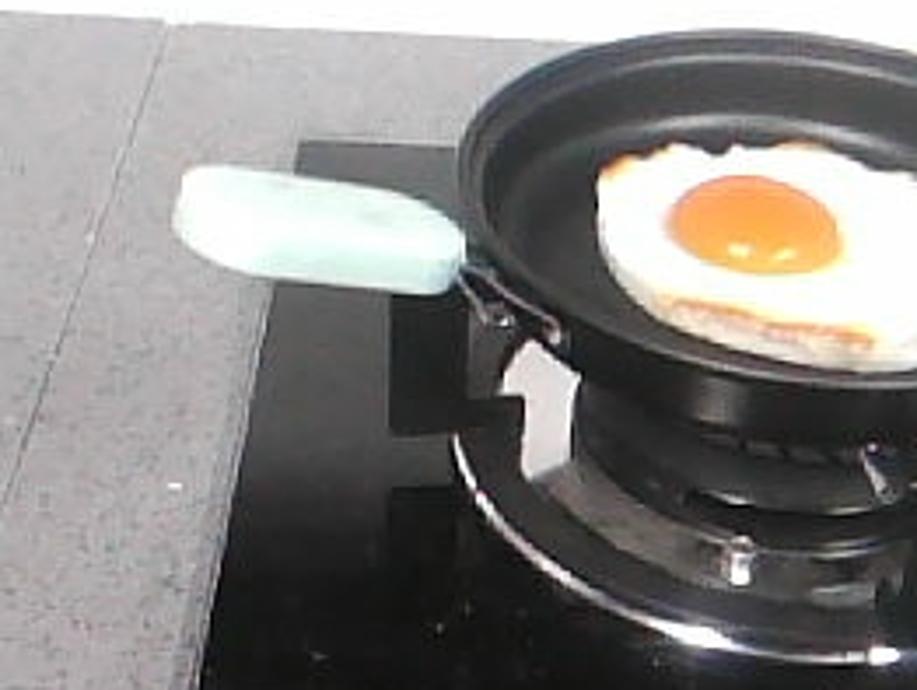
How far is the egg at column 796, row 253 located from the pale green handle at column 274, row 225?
14.1 centimetres.

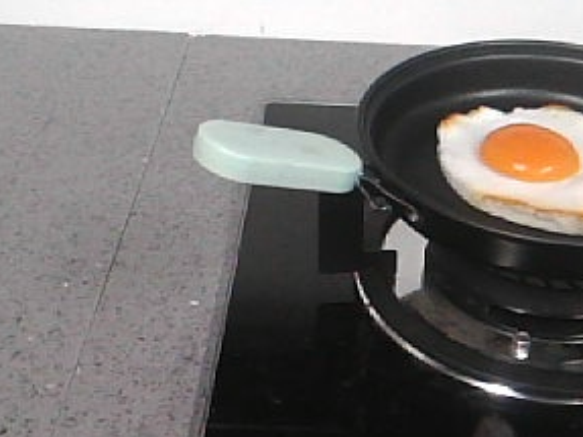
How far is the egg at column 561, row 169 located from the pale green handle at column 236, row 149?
14.9 centimetres.

